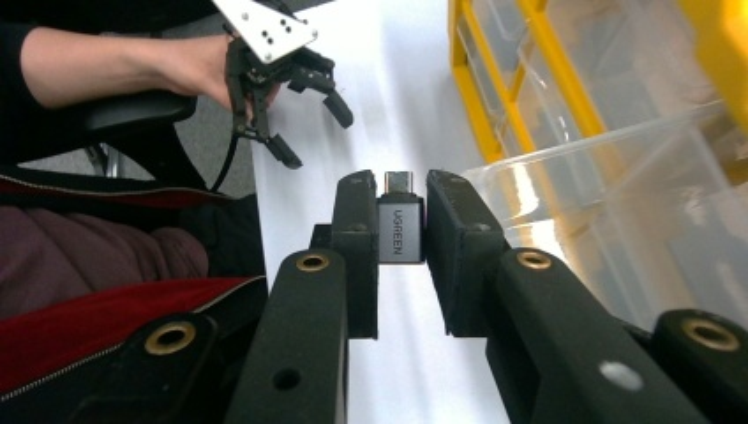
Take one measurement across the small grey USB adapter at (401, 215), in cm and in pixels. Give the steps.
Real size ~ 2.4 cm
Endpoints: (401, 172), (401, 262)
Size in the image = 262 - 172 = 90 px
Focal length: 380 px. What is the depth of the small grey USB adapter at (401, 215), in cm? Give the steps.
Depth = focal length * real size / size in the image = 380 * 2.4 / 90 = 10.1 cm
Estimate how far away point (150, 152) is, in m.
0.536
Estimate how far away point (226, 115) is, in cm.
136.9
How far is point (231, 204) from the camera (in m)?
0.582
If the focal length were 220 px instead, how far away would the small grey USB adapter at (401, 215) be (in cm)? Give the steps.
Depth = focal length * real size / size in the image = 220 * 2.4 / 90 = 5.9 cm
